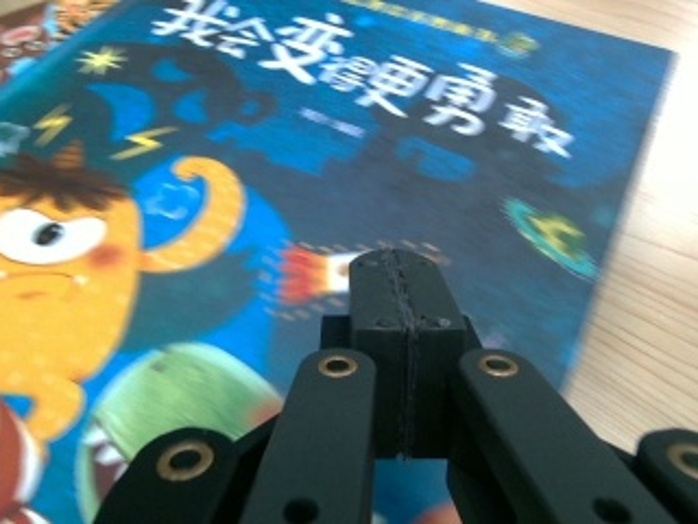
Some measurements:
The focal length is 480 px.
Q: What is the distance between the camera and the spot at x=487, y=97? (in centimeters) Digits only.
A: 16.3
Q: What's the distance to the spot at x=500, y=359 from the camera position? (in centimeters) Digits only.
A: 7.2
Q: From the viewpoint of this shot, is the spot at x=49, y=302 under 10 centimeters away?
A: No.
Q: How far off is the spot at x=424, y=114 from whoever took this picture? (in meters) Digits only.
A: 0.160
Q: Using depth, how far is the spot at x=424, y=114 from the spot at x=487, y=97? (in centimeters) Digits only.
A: 2.4
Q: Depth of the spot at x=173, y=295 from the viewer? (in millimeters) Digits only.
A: 129
